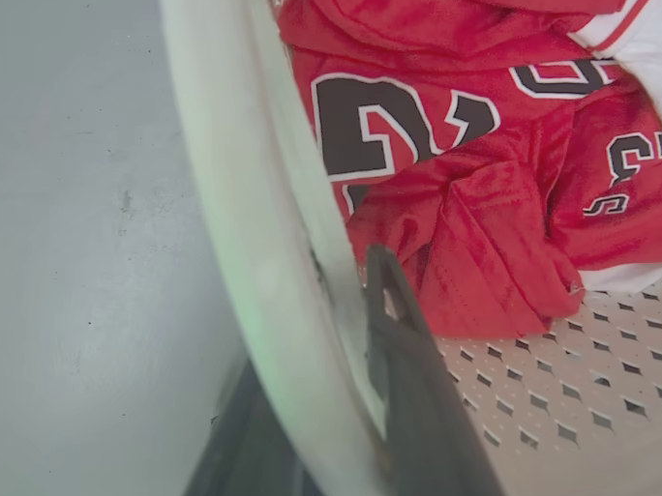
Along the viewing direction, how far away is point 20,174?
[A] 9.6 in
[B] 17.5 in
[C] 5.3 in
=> B
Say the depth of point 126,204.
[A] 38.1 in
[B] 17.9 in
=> B
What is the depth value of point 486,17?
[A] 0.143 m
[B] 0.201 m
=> B
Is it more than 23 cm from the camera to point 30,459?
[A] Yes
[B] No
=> A
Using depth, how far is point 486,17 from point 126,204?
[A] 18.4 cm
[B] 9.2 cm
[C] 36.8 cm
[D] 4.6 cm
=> C
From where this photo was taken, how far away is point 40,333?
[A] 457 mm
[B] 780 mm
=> A
